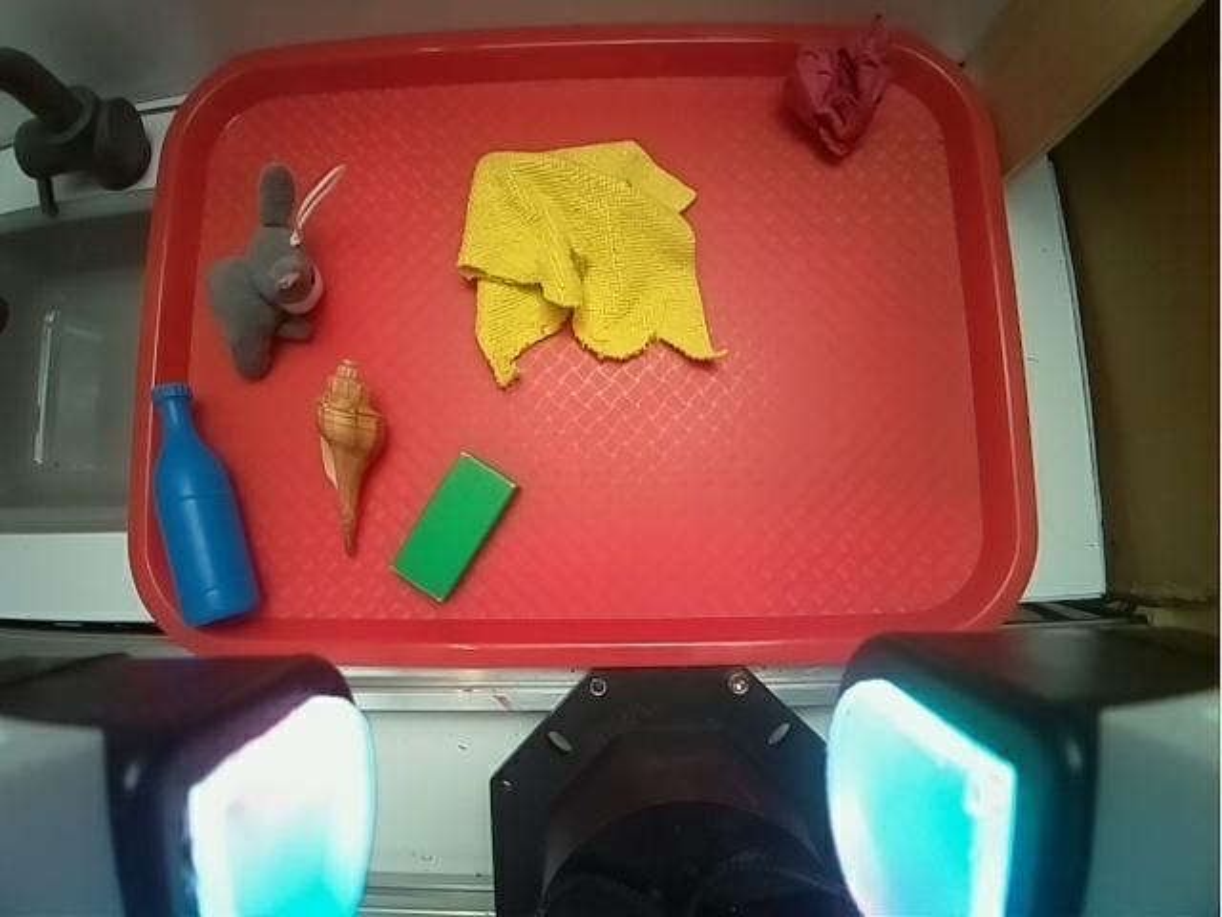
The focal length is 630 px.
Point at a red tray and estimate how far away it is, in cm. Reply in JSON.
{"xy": [860, 497], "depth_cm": 29.3}
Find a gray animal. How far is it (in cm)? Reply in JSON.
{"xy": [262, 291], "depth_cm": 27.7}
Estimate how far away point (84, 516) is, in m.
0.306
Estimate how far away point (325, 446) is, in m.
0.286
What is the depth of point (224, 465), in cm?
30.2
